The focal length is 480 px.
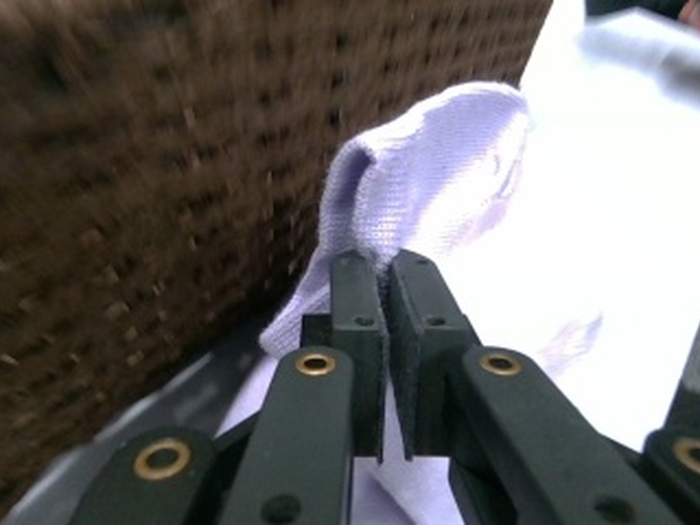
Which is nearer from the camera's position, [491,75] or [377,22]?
[377,22]

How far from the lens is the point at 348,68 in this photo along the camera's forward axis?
0.138 metres

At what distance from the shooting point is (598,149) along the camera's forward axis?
0.268m

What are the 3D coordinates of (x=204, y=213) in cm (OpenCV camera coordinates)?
(-3.8, -1.3, 12.1)

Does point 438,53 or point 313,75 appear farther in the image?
point 438,53

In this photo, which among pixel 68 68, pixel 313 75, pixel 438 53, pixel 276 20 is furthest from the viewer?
pixel 438 53

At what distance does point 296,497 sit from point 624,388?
0.162 metres

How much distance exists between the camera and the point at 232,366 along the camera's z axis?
0.160 m

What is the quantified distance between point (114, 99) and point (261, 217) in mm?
66

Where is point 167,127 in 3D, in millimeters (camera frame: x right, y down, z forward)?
(-38, -28, 95)

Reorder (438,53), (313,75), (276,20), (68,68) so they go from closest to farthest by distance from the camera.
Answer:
(68,68)
(276,20)
(313,75)
(438,53)

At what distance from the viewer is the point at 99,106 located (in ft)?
0.263

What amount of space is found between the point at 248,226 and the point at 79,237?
2.15 inches

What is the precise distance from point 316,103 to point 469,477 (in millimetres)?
103

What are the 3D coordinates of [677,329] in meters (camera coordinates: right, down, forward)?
(0.129, 0.026, 0.193)

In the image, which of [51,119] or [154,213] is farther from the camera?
[154,213]

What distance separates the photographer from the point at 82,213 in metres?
0.090

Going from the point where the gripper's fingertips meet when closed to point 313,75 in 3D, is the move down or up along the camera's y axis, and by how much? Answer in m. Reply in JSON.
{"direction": "up", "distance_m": 0.056}

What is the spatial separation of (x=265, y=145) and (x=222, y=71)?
0.029 m

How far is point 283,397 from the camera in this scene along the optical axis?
0.205 feet

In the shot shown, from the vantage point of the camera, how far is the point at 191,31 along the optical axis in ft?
0.284

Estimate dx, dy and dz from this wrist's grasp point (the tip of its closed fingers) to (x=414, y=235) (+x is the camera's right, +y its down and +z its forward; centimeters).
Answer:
(1.2, -1.4, 1.5)

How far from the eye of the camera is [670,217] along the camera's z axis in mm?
237

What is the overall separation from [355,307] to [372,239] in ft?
0.098

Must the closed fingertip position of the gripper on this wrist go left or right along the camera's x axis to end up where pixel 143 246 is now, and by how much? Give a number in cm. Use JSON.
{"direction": "left", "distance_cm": 5.4}

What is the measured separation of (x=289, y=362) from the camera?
0.070 m

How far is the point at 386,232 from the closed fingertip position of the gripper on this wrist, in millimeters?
14
